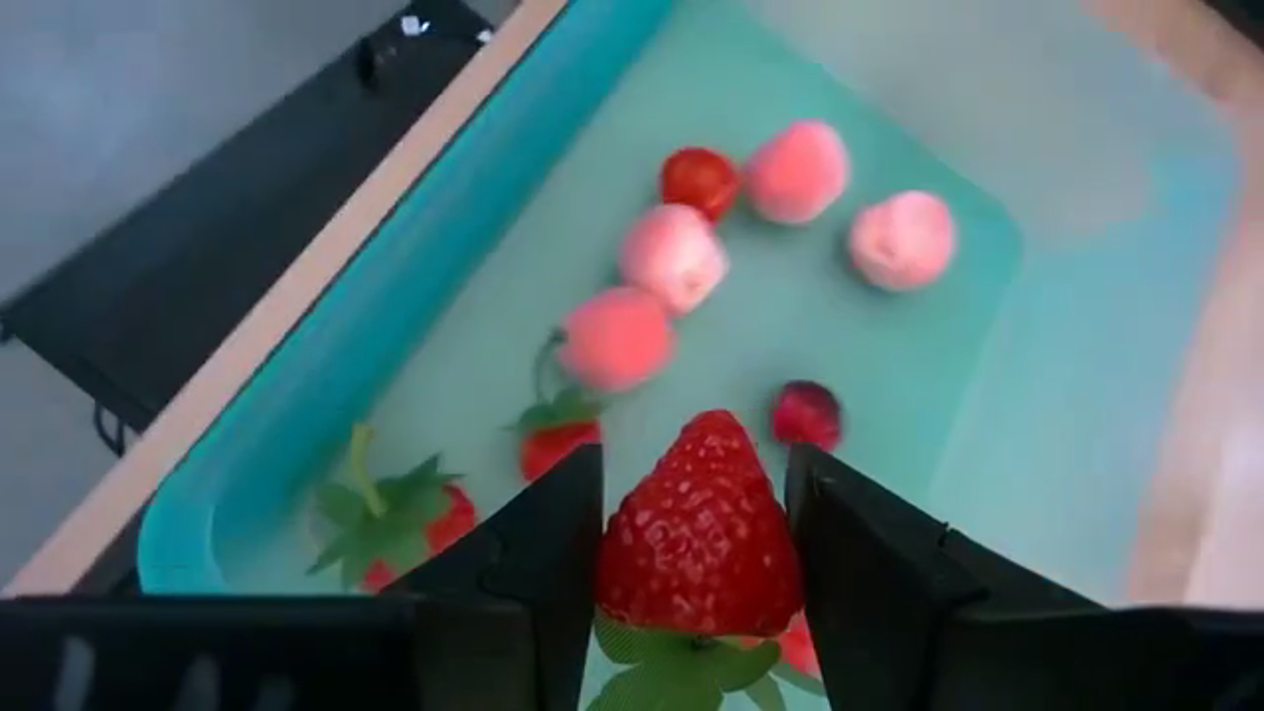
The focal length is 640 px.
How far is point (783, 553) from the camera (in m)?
0.086
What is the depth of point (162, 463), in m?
0.154
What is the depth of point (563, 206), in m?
0.203
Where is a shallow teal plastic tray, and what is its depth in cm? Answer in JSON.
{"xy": [1002, 372], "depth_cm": 24.0}
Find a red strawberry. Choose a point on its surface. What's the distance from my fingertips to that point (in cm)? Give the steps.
Where the fingertips would meet: at (696, 475), depth ≈ 11.0 cm
Red strawberry: at (700, 559), depth ≈ 8.2 cm
Forward = object depth - fingertip depth = 8.2 - 11.0 = -2.8 cm
Right of the fingertips ≈ -0.2 cm
Down from the fingertips ≈ 0.6 cm
Distance = √(forward² + right² + down²) = √((-2.8)² + (-0.2)² + 0.6²) = 2.9 cm
